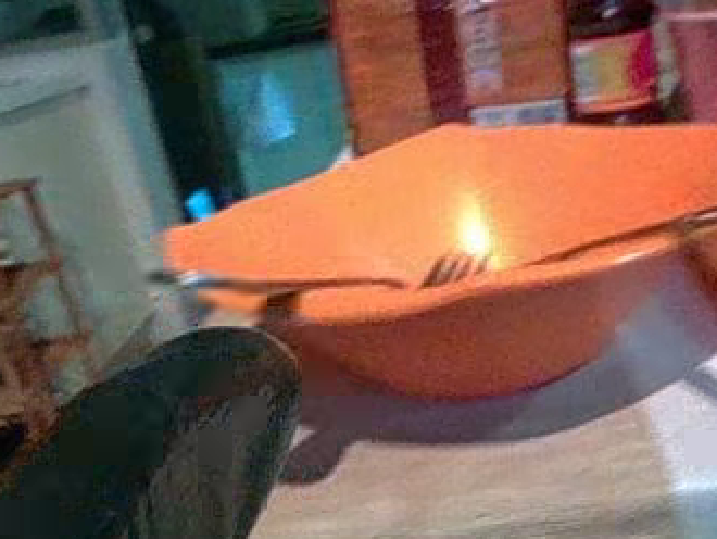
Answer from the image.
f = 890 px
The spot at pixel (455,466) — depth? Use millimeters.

around 245 millimeters

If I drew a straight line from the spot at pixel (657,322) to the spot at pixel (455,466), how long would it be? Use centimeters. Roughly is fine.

around 10 centimeters

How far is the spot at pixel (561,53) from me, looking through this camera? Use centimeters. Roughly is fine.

around 58 centimeters

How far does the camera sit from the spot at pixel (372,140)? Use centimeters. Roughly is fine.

around 64 centimeters

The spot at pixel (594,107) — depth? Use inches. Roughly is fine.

around 22 inches

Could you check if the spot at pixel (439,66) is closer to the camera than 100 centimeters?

yes

